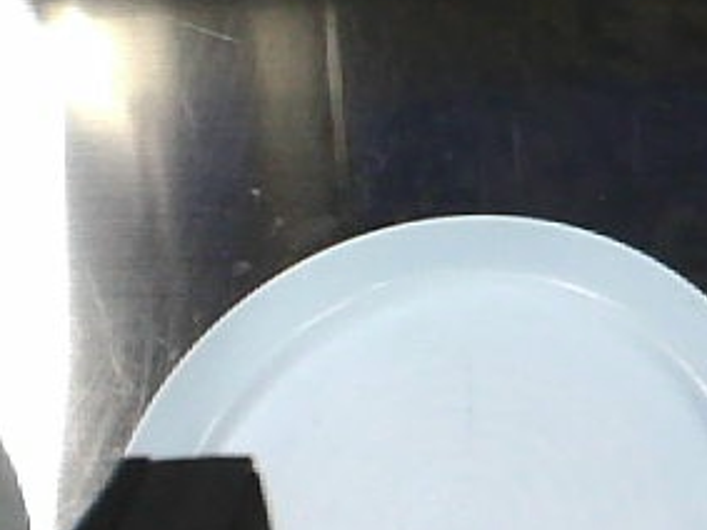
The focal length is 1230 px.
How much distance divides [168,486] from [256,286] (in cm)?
29.6

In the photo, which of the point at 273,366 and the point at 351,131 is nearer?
the point at 273,366

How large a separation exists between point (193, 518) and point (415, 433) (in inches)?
10.16

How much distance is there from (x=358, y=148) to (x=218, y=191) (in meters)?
0.05

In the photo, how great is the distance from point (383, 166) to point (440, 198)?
25 mm

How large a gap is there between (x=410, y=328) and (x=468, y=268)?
0.03 m

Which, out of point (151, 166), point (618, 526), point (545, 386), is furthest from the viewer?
point (151, 166)

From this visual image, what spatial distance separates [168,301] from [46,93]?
11.1 centimetres

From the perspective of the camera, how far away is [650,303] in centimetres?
35.0

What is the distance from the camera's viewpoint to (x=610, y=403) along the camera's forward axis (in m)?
0.35

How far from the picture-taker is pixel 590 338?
14.13 inches

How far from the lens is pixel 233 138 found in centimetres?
43.7

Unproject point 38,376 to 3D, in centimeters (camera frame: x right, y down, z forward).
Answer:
(-9.5, 3.3, 39.8)

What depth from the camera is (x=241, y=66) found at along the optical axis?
45.6 centimetres

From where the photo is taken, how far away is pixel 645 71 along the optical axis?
0.42 meters

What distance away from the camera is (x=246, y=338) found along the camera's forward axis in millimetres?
371

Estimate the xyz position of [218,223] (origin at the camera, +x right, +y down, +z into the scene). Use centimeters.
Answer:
(-4.4, -1.4, 41.8)

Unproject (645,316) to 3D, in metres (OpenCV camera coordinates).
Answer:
(0.084, 0.015, 0.352)

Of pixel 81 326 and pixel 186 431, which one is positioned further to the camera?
pixel 81 326

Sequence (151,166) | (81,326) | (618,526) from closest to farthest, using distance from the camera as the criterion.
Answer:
(618,526), (81,326), (151,166)

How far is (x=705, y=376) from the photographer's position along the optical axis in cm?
34.0

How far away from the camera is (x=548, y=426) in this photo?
13.69 inches

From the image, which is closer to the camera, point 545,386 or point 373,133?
point 545,386
